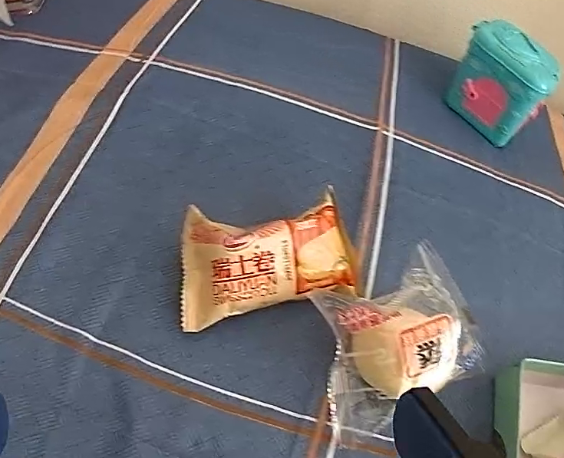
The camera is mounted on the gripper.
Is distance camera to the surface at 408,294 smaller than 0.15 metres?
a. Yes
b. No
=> b. No
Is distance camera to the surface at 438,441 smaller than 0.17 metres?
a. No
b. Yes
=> b. Yes
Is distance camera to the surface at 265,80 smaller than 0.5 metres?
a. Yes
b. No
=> a. Yes
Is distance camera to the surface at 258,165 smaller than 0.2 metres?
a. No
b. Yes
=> a. No
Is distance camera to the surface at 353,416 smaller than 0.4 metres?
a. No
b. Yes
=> b. Yes
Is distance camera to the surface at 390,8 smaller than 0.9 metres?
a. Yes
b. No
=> a. Yes
